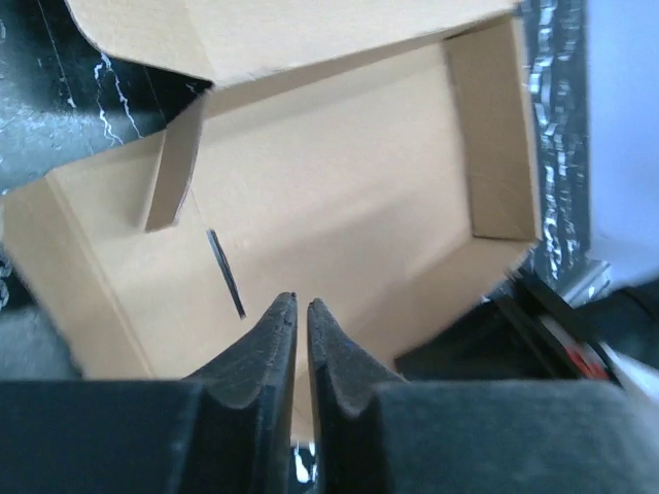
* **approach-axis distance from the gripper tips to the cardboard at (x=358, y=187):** 16 cm
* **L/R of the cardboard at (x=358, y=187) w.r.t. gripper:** right
